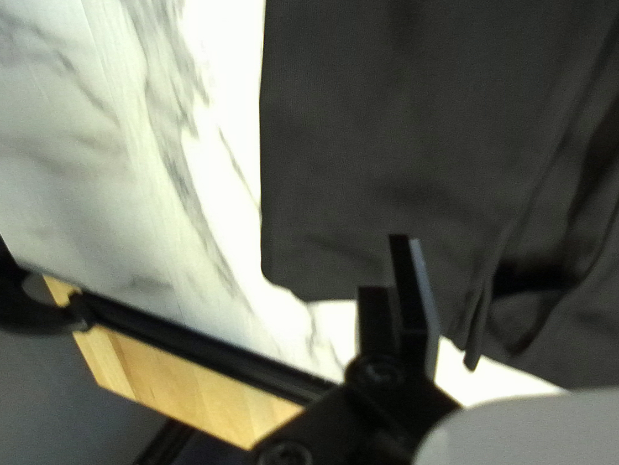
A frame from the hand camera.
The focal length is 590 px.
### Measure how far the spot at pixel (x=75, y=180) and the spot at pixel (x=285, y=183) are from each other. Give it in cm. Leave out the unit.
16.4

### Measure how far the spot at pixel (x=88, y=8) and the spot at pixel (x=268, y=415) are from each other. Give it in cm. Leave out the unit.
30.8

### Measure how far the spot at pixel (x=455, y=429) and the spot at pixel (x=246, y=390) are from each other. Give it in cm. Leave out the unit.
39.4

### Does the spot at pixel (x=340, y=148) or the spot at pixel (x=268, y=415) sit farther from the camera?
spot at pixel (x=268, y=415)

### Depth estimate for the spot at pixel (x=88, y=8), please. Give it in cm. Leave out the unit.
27.8

### What's the distance from my viewpoint to the spot at pixel (x=455, y=429) in cm? Leave out the unit.
7.6

